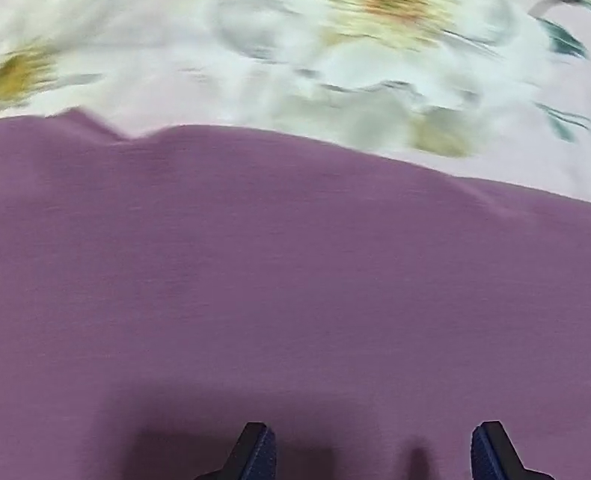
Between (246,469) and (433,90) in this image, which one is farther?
(433,90)

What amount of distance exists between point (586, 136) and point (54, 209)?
0.921 feet

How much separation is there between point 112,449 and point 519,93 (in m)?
0.265

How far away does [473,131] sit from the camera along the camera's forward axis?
0.224 m

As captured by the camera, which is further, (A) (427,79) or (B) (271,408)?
(A) (427,79)

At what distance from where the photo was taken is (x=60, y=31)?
8.37 inches

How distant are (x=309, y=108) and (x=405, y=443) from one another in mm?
157

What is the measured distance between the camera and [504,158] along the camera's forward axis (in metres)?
0.221

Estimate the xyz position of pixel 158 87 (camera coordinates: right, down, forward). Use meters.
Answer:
(-0.070, -0.076, 0.213)

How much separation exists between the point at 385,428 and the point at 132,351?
9.5 cm

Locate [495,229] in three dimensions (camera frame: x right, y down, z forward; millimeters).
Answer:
(86, -6, 187)

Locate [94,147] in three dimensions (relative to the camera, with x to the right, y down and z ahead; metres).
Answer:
(-0.087, -0.041, 0.182)

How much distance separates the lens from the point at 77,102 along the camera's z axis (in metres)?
0.206

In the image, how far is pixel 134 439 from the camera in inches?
5.55

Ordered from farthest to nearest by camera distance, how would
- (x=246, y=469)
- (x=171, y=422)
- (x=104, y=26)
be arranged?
(x=104, y=26) → (x=171, y=422) → (x=246, y=469)

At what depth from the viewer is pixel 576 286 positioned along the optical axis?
0.595 ft

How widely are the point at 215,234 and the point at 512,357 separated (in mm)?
128

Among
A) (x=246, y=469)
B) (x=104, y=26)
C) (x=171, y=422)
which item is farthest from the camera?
(x=104, y=26)

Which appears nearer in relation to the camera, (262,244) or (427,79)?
(262,244)

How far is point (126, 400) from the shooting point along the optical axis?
5.74 inches

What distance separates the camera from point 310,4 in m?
0.235

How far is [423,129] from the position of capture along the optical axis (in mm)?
222

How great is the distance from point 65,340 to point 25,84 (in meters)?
0.144
